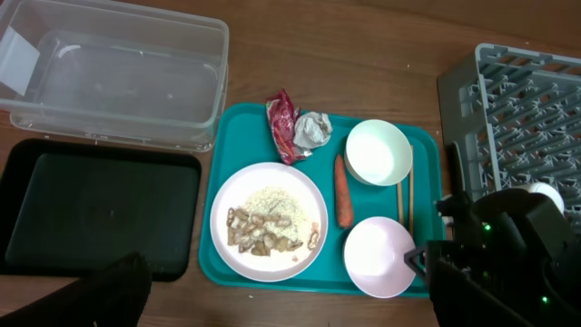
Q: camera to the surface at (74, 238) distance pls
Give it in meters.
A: 0.435 meters
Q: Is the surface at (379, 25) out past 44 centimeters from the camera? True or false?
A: True
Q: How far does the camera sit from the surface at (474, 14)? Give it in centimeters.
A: 66.2 centimeters
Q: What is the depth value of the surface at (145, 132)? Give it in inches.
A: 17.6 inches
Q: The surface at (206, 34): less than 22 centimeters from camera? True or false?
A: False
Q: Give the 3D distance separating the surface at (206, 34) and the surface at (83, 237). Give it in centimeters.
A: 36.8 centimeters
